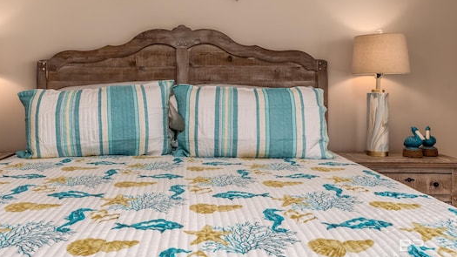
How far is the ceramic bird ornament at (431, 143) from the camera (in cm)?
260.2
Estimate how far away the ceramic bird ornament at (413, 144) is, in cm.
259.0
